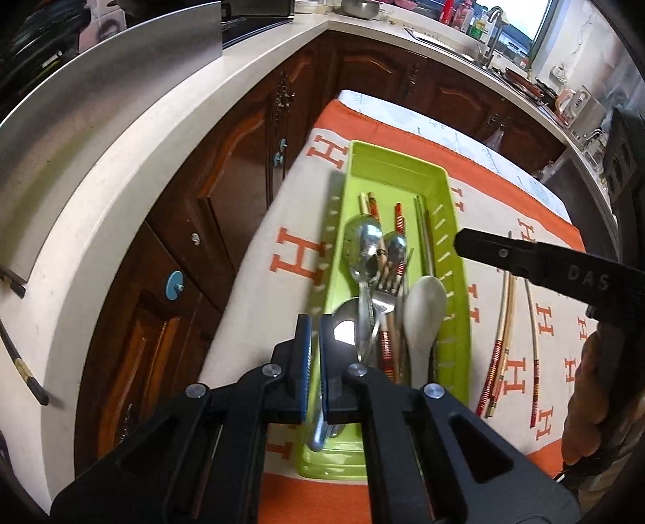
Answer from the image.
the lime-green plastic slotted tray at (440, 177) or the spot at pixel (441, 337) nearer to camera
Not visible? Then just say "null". The spot at pixel (441, 337)
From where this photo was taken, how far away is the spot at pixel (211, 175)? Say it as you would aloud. Thirty centimetres
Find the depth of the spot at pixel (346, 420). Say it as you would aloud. Seven centimetres
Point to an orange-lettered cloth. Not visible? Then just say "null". (282, 225)
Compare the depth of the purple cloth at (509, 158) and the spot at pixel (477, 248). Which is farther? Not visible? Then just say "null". null
